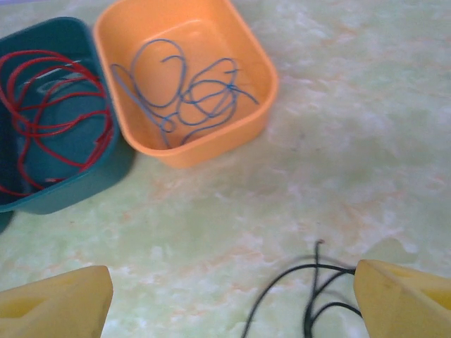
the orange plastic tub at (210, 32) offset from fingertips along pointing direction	36.2 cm
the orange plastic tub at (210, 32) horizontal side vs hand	left
